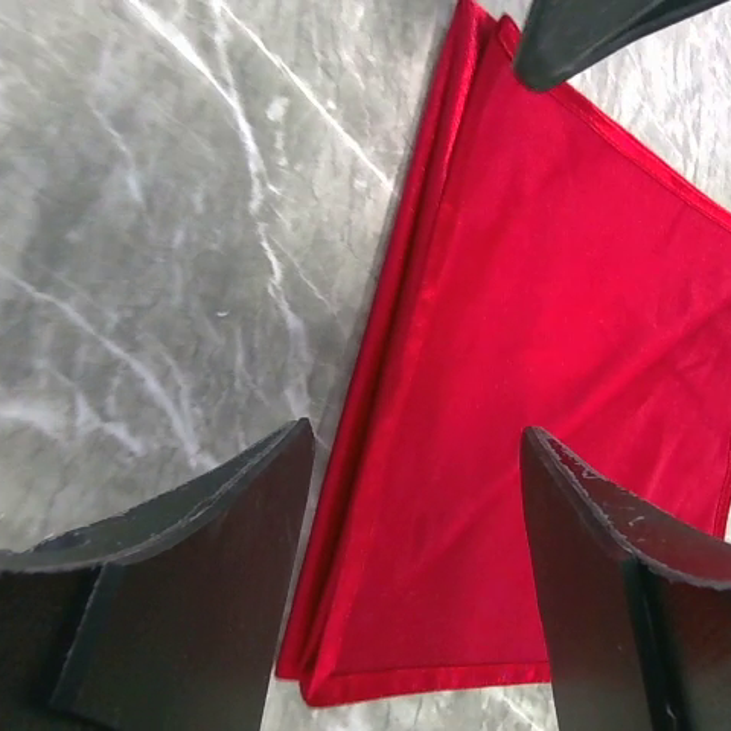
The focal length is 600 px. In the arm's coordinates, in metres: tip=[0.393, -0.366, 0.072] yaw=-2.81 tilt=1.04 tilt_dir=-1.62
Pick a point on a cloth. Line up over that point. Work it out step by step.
Cloth: at (570, 293)
Where the gripper would land: (334, 429)
Gap right in the image ≈ 0.105 m
Gap up in the image ≈ 0.056 m
Image right, in the arm's axes = (cos(yaw), sin(yaw)) = (cos(-2.81), sin(-2.81)) = (-0.946, -0.326)
Image up, in the arm's axes = (-sin(yaw), cos(yaw)) = (0.326, -0.946)
Move = gap right * image right + gap up * image up = 0.105 * (-0.946, -0.326) + 0.056 * (0.326, -0.946) = (-0.081, -0.087) m
Target = tip + move = (0.393, -0.366) + (-0.081, -0.087) = (0.312, -0.453) m
Length of the move = sqrt((-0.081)^2 + (-0.087)^2) = 0.119 m
Lined up to begin with (within 0.02 m)? 0.119 >= 0.02, so no
